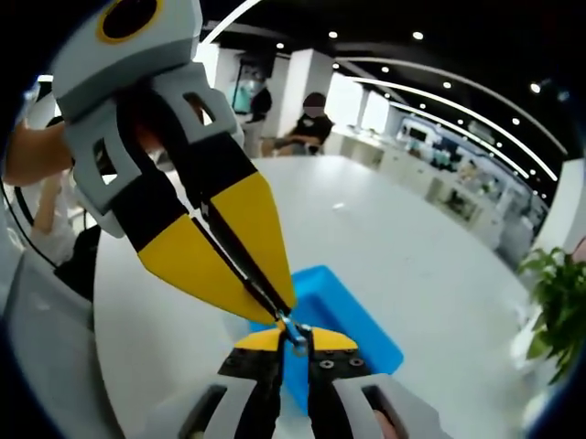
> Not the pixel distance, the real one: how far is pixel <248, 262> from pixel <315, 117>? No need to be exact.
~2.2 meters
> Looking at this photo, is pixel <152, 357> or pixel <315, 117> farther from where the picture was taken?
pixel <315, 117>
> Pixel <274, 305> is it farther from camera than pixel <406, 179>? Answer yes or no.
no
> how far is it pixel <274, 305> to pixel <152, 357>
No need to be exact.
~0.2 meters
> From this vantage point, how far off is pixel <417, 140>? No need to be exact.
~3.6 meters
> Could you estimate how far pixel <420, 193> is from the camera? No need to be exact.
~2.0 meters
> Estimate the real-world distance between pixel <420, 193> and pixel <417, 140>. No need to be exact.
~2.8 meters
